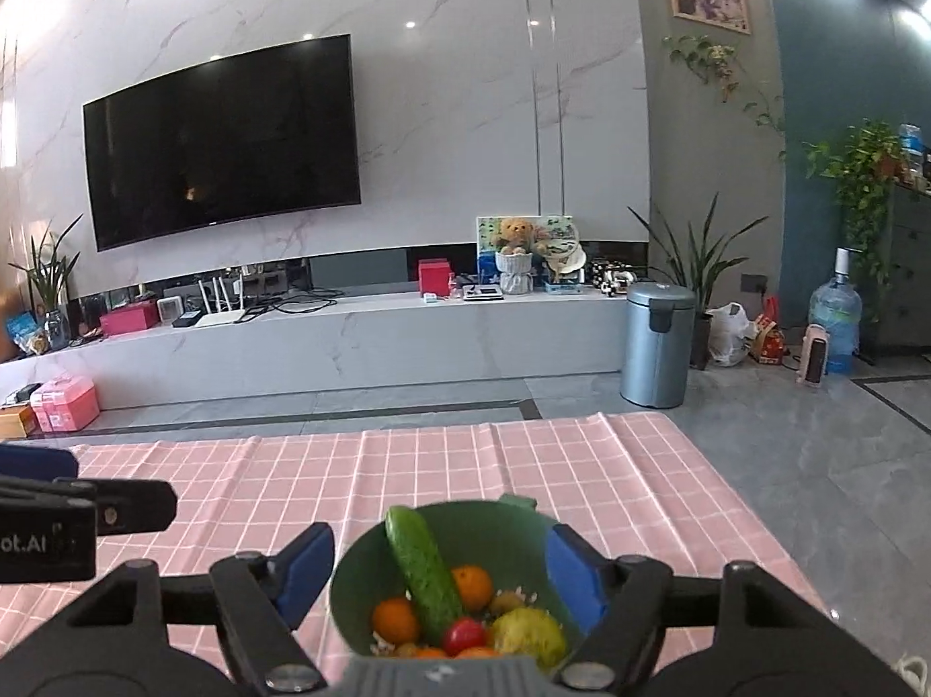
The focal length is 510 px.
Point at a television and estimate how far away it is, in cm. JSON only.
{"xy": [253, 134], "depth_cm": 163.9}
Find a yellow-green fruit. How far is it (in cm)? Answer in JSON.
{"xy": [522, 631], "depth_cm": 31.6}
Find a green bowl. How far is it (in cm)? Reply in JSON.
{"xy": [500, 537], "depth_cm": 42.5}
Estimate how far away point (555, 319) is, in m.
1.835
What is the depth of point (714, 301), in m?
2.081
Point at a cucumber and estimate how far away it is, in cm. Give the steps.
Position in the image: (429, 580)
Edge pixels: (405, 579), (445, 564)
Apparent size = √((445 - 405)² + (579 - 564)²) = 43 px
Real size ≈ 3.3 cm
Distance = focal length · real size / apparent size = 510 · 3.3 / 43 = 39.1 cm
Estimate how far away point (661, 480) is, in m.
0.568
